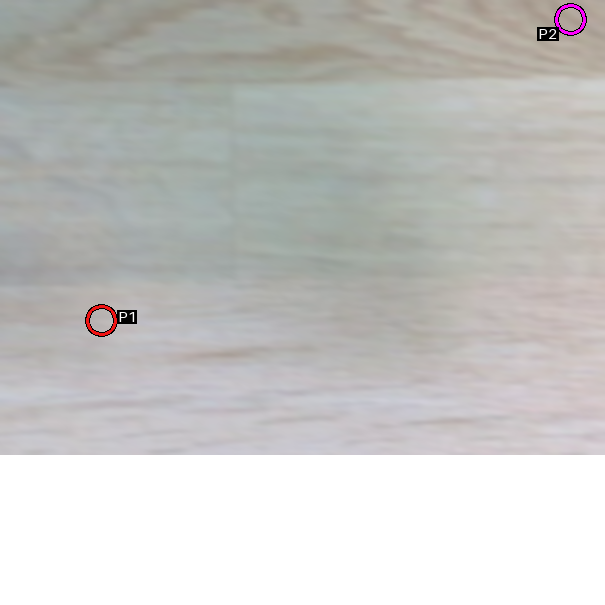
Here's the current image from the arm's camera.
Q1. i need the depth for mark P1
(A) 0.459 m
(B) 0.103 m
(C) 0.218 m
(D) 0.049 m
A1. (C)

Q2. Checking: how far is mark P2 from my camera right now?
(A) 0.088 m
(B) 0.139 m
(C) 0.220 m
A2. (C)

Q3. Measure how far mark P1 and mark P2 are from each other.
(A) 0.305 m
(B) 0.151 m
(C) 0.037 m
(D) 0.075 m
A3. (B)

